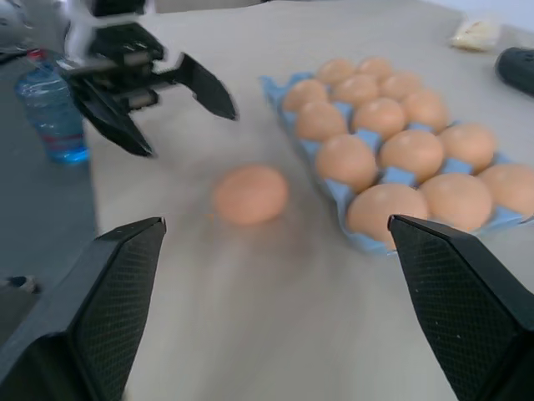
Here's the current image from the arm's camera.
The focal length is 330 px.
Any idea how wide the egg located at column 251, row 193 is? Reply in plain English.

A grasp on the egg located at column 251, row 193 requires a jaw opening of about 5.1 centimeters.

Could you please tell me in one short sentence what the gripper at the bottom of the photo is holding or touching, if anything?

The gripper isn't holding or touching anything.

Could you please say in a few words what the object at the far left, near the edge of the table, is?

A clear plastic bottle

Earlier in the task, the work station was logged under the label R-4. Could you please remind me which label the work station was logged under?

Label R-4

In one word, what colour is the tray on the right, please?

Blue

